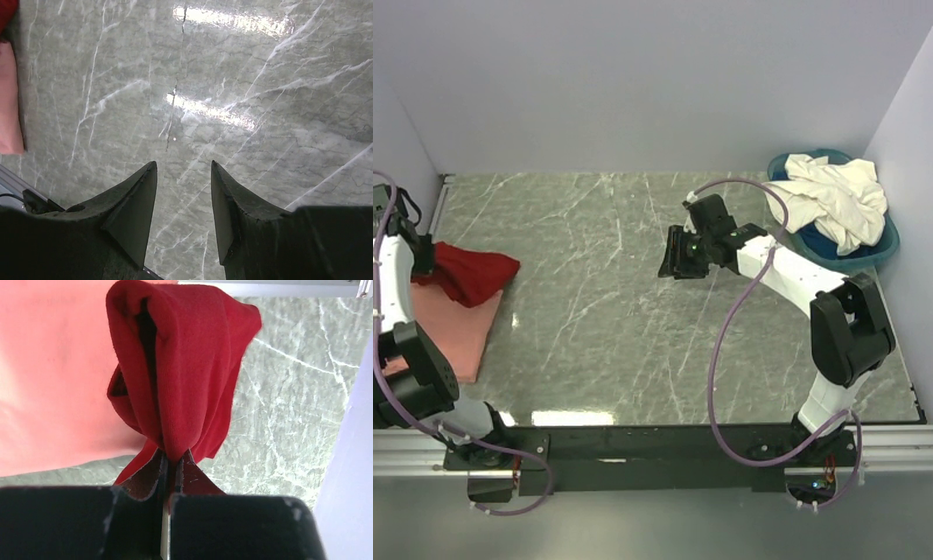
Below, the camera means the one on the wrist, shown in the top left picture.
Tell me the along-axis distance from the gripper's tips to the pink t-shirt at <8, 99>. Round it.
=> 9 in.
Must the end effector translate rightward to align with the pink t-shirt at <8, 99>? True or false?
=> False.
